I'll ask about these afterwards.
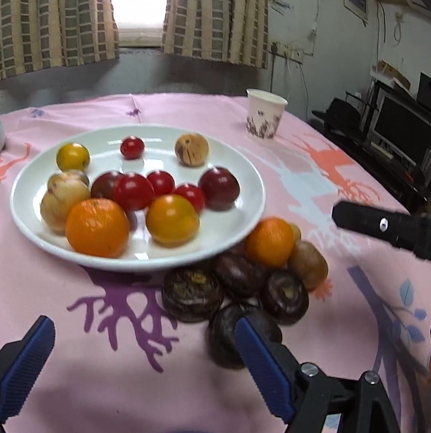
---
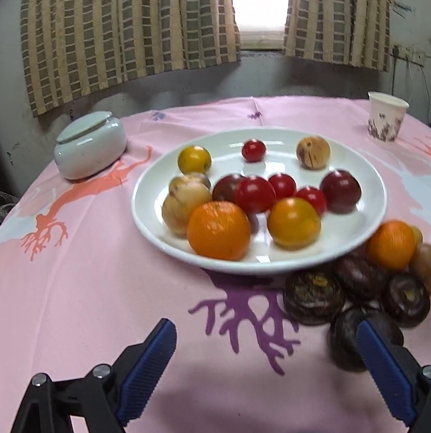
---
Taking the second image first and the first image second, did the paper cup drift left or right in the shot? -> left
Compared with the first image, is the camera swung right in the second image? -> no
